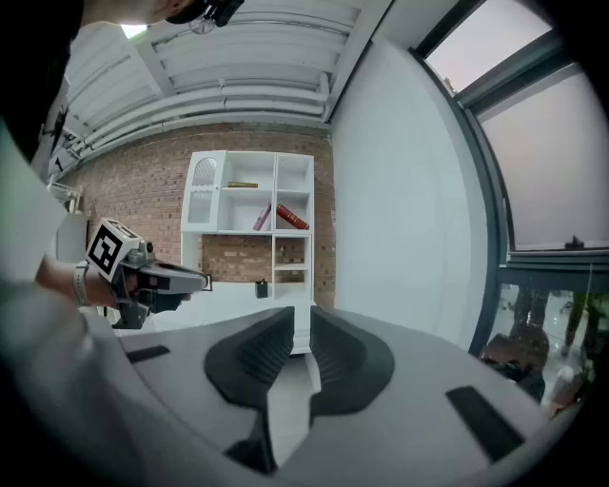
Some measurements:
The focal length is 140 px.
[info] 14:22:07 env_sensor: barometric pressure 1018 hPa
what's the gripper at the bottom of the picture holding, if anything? nothing
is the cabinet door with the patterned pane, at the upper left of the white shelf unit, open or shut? shut
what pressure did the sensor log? the sensor logged a barometric pressure of 1018 hPa.
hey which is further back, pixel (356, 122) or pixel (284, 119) Pixel (284, 119) is more distant.
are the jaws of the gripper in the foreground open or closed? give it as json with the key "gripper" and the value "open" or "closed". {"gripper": "open"}
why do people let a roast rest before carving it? resting lets the juices settle back into the meat so fewer run out when you cut it.
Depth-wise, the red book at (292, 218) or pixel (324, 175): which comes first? Pretty sure it's the red book at (292, 218).
